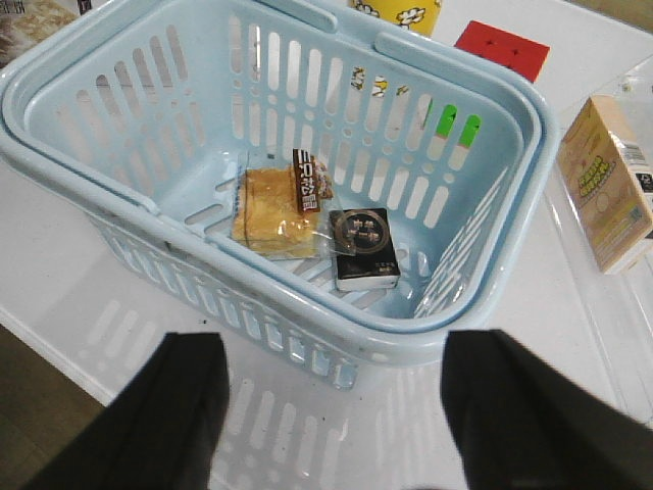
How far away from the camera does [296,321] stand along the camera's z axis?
0.243 metres

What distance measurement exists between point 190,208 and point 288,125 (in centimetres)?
12.2

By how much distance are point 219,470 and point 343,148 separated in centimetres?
27.9

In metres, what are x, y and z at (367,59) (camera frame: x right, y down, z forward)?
(0.033, -0.128, 0.372)

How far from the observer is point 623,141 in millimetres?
455

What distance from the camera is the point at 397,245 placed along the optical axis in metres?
0.473

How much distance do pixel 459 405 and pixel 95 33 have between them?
344mm

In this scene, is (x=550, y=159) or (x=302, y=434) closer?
(x=550, y=159)

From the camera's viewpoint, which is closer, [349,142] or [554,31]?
[349,142]

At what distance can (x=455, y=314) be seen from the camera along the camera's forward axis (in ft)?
0.777

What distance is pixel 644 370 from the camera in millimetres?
427

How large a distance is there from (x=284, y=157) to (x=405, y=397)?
247mm

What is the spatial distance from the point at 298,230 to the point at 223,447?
17.5 cm

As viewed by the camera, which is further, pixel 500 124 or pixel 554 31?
pixel 554 31

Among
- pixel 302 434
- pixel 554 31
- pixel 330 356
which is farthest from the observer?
pixel 554 31

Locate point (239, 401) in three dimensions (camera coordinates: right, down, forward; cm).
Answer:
(-6.5, 13.0, 38.9)

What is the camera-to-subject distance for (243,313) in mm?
356

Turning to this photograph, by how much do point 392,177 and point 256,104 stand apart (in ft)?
0.466

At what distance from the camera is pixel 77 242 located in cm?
45.6

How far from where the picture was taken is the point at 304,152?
43.8cm

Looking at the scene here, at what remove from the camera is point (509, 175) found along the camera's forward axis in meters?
0.306

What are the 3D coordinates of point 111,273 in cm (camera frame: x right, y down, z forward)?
(-18.5, 3.5, 44.2)

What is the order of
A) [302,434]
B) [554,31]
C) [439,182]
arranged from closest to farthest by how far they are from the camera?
[302,434] < [439,182] < [554,31]
